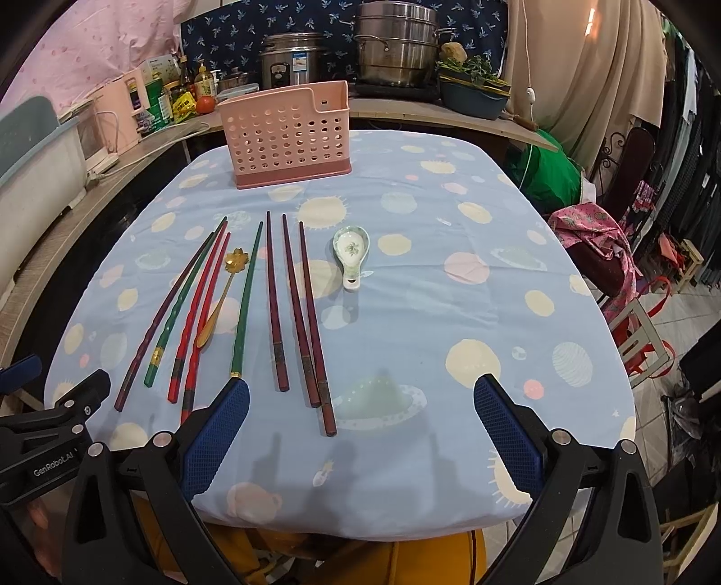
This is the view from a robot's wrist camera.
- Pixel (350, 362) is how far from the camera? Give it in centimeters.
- 20.9 cm
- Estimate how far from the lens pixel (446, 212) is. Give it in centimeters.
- 33.3 cm
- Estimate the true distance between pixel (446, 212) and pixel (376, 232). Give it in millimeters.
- 103 mm
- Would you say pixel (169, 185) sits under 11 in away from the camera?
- no
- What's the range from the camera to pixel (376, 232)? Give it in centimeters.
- 30.5 cm
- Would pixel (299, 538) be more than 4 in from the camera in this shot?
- yes
